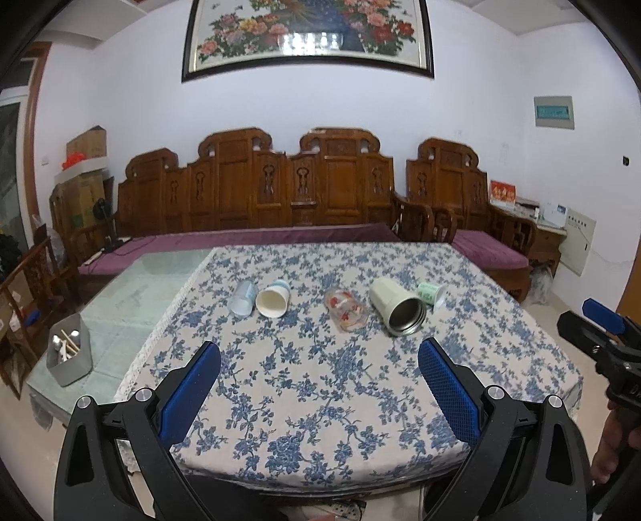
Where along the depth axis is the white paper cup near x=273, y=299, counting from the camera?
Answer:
1.8ft.
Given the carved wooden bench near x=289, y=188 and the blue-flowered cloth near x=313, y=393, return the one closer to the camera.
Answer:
The blue-flowered cloth.
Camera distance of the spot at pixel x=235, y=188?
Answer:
4.9ft.
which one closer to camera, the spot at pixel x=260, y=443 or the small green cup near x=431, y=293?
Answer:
The spot at pixel x=260, y=443.
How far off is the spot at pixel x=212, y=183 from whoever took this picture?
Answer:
4.8ft.
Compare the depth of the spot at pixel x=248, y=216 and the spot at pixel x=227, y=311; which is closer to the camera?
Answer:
The spot at pixel x=227, y=311.
